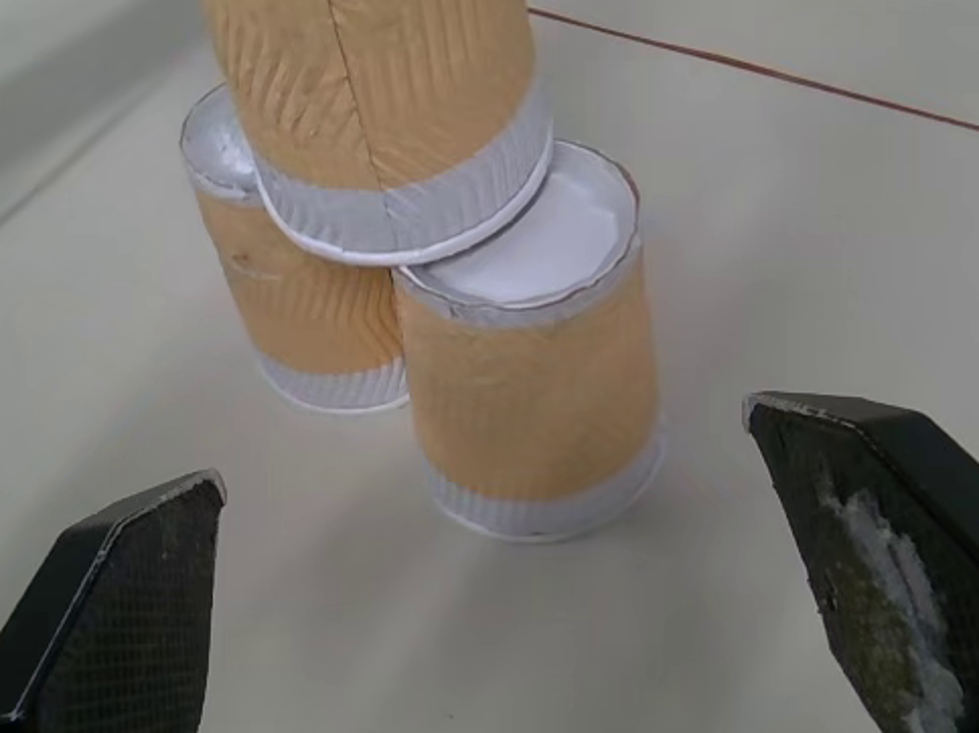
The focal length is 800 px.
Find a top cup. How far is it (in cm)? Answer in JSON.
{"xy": [373, 51], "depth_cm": 13.8}
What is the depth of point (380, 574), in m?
0.217
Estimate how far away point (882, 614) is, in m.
0.074
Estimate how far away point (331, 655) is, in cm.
20.6
